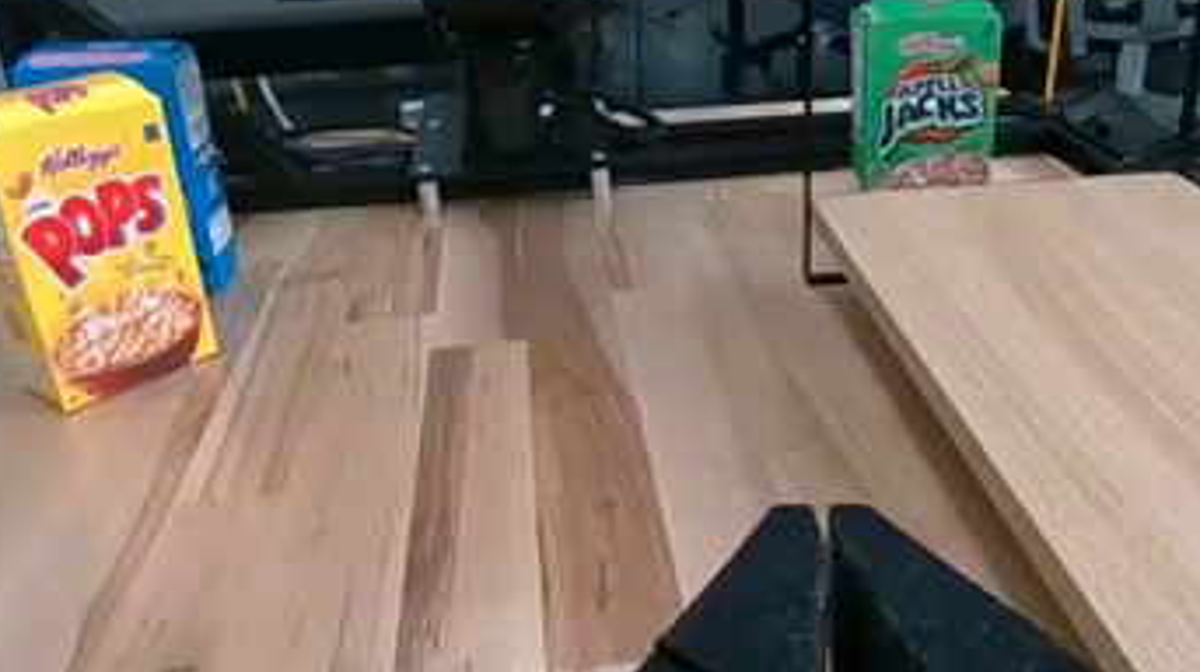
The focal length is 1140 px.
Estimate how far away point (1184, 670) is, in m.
0.263
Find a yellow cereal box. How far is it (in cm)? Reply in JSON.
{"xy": [54, 148], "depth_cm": 44.6}
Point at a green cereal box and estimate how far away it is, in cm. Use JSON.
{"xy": [925, 36], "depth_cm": 61.1}
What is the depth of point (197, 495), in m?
0.423
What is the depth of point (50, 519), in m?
0.410
